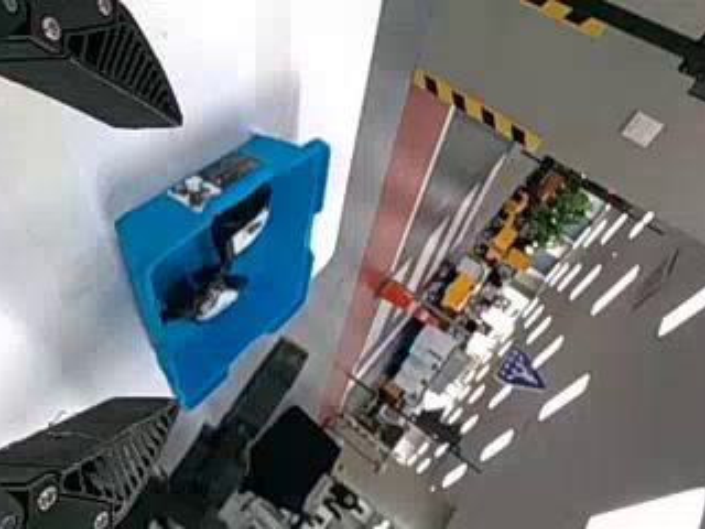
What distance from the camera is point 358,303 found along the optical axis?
472.5cm

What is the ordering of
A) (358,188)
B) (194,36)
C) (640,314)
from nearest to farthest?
(194,36)
(358,188)
(640,314)

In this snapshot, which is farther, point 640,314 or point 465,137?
point 640,314

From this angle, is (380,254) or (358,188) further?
(380,254)

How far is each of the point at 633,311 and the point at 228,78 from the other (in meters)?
6.370

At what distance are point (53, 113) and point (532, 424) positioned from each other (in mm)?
6818

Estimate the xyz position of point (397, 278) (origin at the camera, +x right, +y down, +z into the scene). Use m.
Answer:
(0.540, 0.170, 5.687)

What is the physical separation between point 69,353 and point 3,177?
0.711 feet

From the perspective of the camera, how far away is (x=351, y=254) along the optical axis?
3.730m

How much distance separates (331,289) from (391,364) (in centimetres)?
494.8

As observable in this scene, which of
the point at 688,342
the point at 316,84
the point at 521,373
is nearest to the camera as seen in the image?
the point at 316,84

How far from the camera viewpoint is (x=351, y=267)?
12.935 feet

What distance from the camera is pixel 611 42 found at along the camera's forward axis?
198.5 cm

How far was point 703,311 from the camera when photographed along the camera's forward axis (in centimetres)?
417.6

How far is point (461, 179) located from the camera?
5.333m

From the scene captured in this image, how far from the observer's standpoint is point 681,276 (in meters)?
5.140

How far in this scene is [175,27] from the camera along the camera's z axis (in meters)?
0.351

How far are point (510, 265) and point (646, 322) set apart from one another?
472.1 cm

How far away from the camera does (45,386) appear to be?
0.466 m

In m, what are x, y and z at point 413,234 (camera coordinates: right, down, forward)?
(0.628, -0.309, 4.938)

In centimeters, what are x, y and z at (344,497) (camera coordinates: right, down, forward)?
(-11.4, 355.6, 727.0)

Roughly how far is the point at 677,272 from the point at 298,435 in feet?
14.917

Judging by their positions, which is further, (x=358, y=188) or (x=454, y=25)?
(x=358, y=188)
